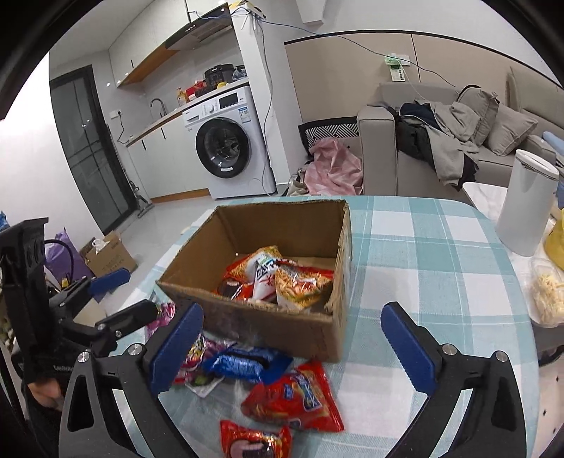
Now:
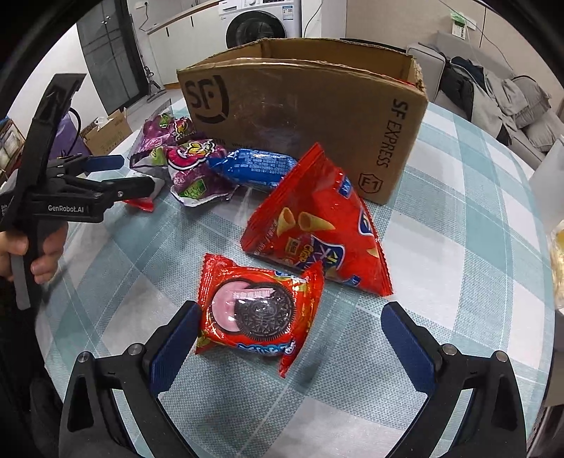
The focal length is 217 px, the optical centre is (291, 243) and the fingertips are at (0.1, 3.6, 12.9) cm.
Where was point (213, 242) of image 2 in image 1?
[223, 408]
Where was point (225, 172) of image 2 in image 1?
[217, 371]
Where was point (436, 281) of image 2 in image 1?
[384, 409]
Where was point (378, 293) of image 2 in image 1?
[334, 430]
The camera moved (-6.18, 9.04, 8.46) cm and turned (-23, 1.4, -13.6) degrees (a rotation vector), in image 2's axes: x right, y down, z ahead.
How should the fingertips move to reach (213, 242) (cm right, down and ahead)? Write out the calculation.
Match in image 1: (223, 408)
Lens distortion: too large to triangulate
Estimated depth ~ 18.2 cm
Right of the camera ~ -6.9 cm
Down from the camera ~ -0.1 cm
From the fingertips = (right, down, depth) - fingertips = (-6.9, -0.1, 18.2) - (0.1, 3.6, 12.9) = (-7.0, -3.7, 5.3) cm
Would the fingertips close on that exact spot? no
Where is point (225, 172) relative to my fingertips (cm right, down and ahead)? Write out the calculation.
Match in image 1: (217, 371)
Lens distortion: too large to triangulate
Estimated depth ~ 16.2 cm
Right of the camera ~ -5.4 cm
Down from the camera ~ -5.8 cm
From the fingertips = (right, down, depth) - fingertips = (-5.4, -5.8, 16.2) - (0.1, 3.6, 12.9) = (-5.5, -9.4, 3.3) cm
Would the fingertips close on that exact spot? no
